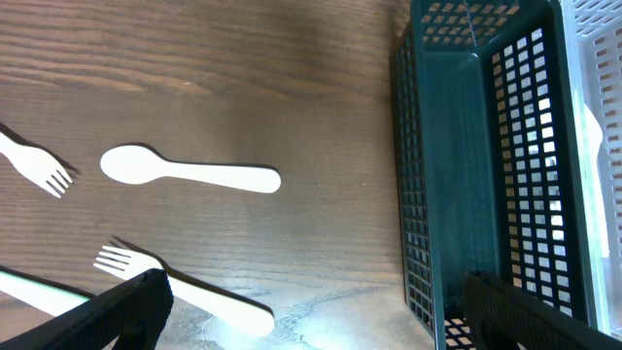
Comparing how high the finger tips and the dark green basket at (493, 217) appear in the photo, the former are lower.
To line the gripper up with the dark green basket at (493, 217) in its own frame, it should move 18.4 centimetres right and 10.8 centimetres down.
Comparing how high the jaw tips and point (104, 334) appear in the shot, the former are higher.
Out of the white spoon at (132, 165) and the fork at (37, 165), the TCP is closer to the white spoon.
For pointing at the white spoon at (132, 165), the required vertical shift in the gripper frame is down.
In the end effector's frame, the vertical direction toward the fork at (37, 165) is down.
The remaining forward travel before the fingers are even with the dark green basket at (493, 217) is 19.9 centimetres.
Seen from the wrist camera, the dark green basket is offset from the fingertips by 18.4 centimetres right.
